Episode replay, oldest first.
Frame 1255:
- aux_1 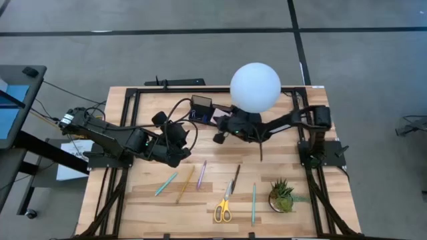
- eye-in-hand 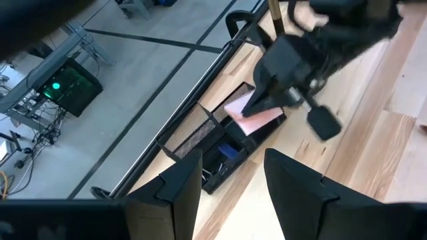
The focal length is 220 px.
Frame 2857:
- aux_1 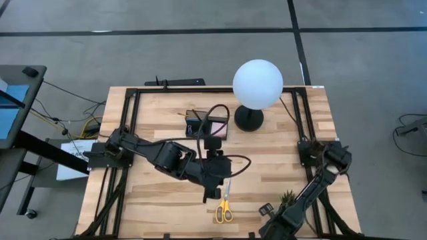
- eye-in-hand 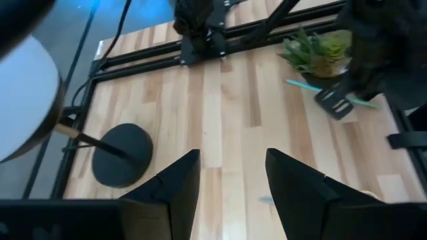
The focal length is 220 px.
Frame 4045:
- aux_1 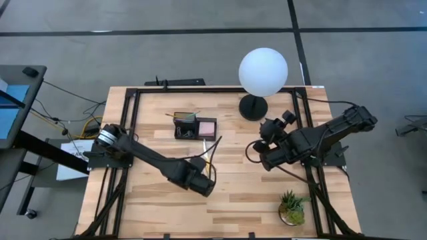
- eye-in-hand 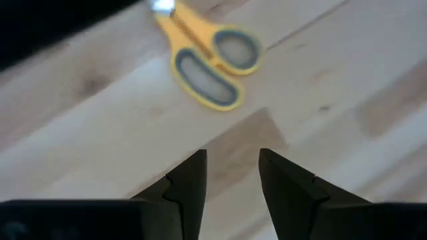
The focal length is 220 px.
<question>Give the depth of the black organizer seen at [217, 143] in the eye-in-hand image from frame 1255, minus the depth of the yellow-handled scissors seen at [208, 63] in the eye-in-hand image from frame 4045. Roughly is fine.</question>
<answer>22 centimetres</answer>
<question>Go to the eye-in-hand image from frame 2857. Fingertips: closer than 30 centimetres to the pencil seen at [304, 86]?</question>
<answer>no</answer>
